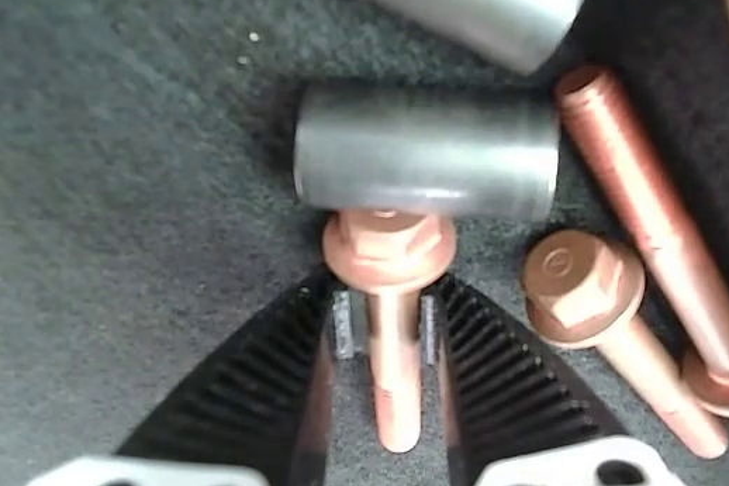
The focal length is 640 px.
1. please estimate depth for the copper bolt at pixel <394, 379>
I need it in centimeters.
approximately 12.8 cm
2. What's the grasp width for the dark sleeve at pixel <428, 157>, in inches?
approximately 0.8 in
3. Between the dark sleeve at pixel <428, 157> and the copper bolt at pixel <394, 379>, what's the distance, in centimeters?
approximately 5.5 cm
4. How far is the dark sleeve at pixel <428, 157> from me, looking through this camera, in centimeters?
approximately 9.4 cm
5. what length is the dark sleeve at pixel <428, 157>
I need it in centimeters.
approximately 3.9 cm
